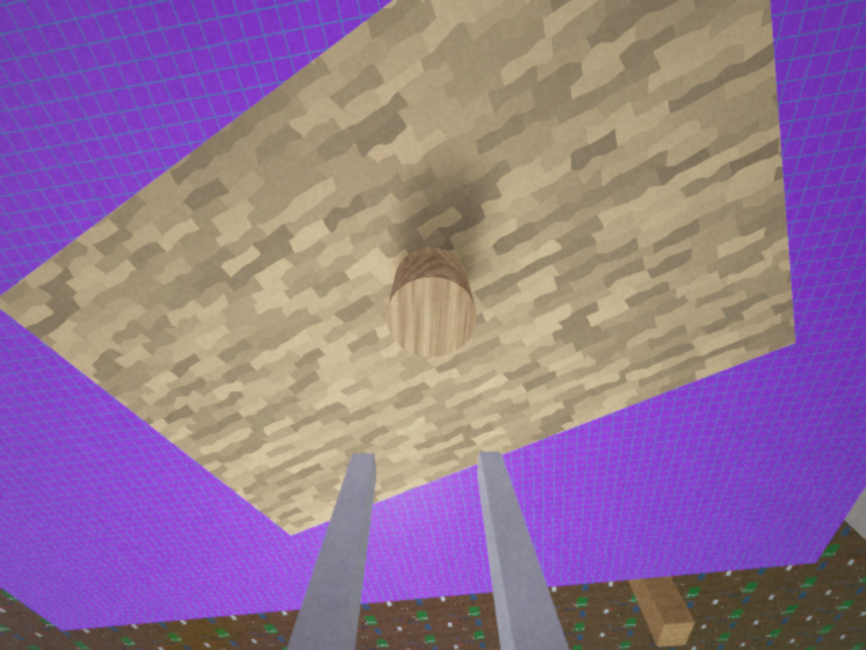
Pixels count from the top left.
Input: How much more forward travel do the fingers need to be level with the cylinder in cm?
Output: 12.8 cm.
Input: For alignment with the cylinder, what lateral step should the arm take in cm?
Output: Right 0.3 cm.
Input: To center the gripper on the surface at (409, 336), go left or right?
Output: Left.
